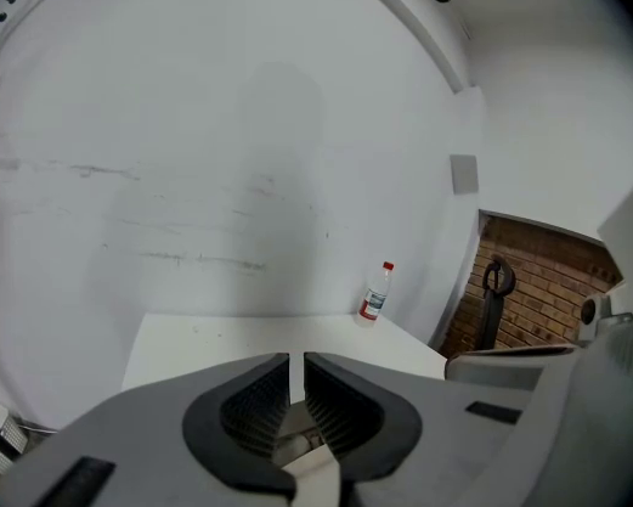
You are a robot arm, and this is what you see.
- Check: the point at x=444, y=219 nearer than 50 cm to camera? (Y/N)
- N
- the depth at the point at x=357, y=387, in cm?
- Close to 6.1 cm.
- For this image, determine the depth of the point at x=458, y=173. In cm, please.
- The camera is 88.6 cm from the point at x=458, y=173.
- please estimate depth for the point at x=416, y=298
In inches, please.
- About 39.4 in.
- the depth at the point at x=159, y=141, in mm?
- Maybe 252 mm.
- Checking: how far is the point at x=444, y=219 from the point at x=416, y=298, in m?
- It comes to 0.488 m.
